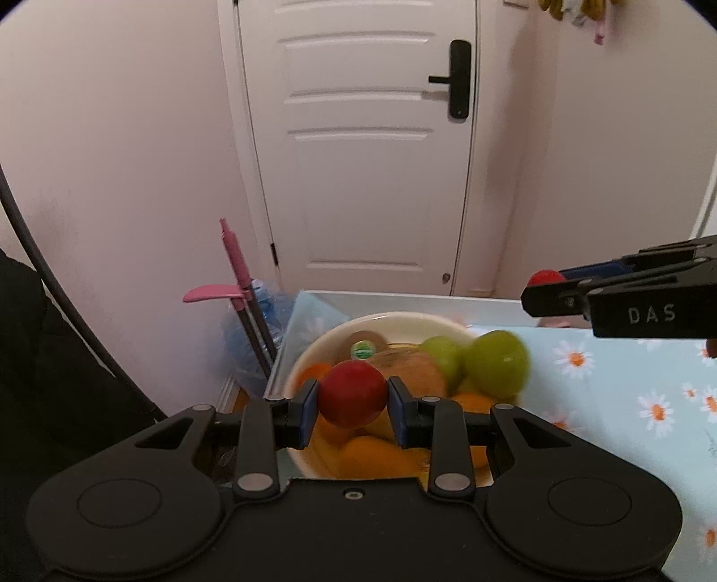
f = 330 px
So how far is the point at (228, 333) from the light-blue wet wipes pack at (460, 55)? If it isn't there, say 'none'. none
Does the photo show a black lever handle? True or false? True
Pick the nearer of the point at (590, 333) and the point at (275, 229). The point at (590, 333) is closer.
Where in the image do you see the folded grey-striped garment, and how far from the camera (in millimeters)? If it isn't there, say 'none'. none
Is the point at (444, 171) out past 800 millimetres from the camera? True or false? True
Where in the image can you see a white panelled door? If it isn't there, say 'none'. (359, 157)
